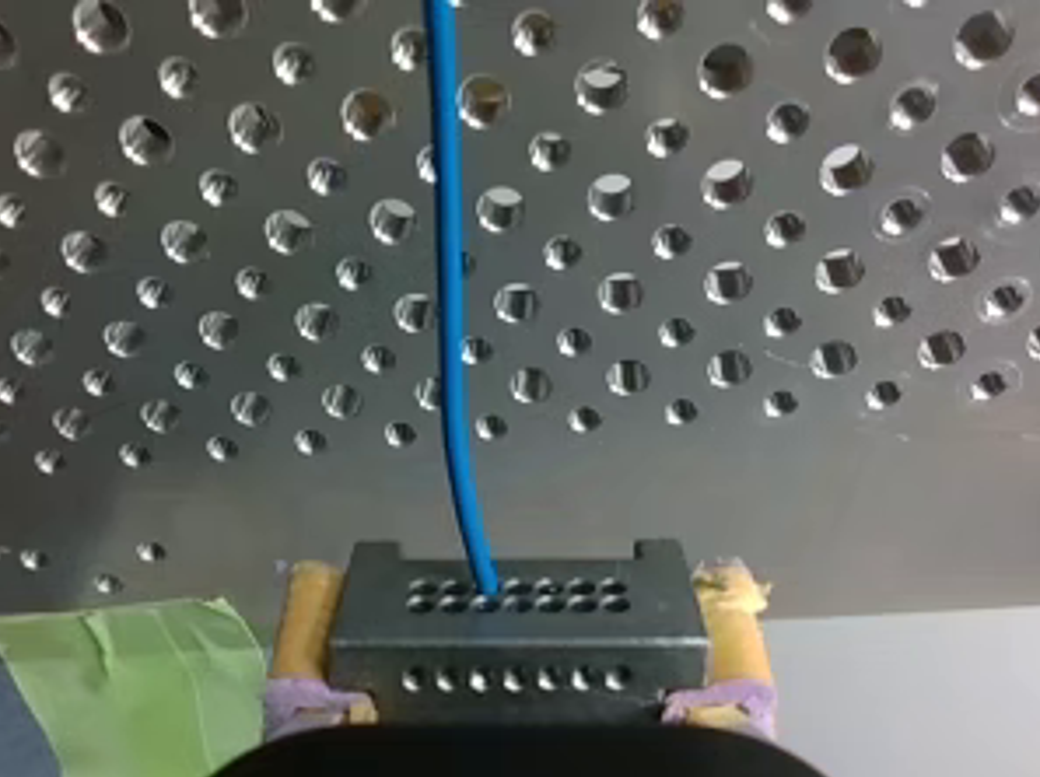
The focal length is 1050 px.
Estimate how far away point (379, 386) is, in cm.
21.8
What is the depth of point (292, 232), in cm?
19.8
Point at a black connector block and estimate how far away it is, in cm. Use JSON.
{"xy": [516, 628], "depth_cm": 11.1}
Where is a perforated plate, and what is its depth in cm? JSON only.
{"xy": [898, 435], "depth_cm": 21.8}
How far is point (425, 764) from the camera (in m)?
0.083
